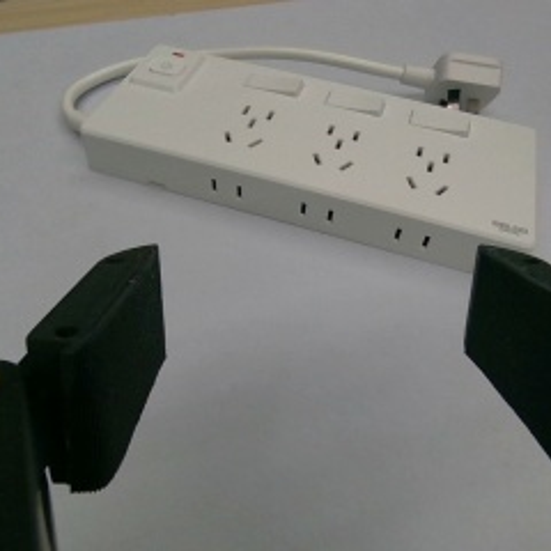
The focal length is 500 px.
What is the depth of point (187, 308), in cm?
20.5
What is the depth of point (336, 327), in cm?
20.3
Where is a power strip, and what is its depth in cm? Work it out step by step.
Location: (393, 173)
Opposite edges: (104, 101), (533, 208)
Apparent span = sqrt((533 - 104)**2 + (208 - 101)**2) = 442 px
Physical span ~ 20.9 cm
Distance from the camera = focal length * physical span / apparent span = 500 * 20.9 / 442 = 23.6 cm
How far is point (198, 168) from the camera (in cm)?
22.8
